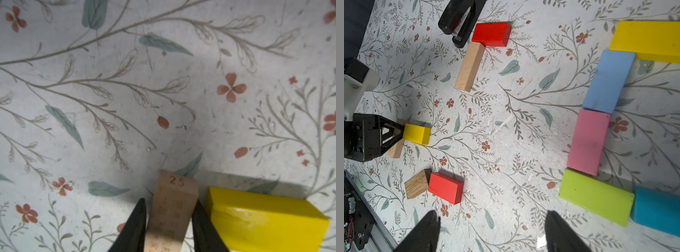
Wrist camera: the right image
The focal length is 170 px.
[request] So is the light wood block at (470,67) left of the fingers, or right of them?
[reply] I'm going with left.
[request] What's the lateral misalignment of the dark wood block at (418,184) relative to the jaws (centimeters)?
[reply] 13.1 centimeters left, more or less.
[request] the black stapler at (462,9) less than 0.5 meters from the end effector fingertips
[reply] yes
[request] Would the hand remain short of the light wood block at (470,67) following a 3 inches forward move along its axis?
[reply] yes
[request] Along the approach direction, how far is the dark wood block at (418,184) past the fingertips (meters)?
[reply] The dark wood block at (418,184) is 0.151 meters ahead.
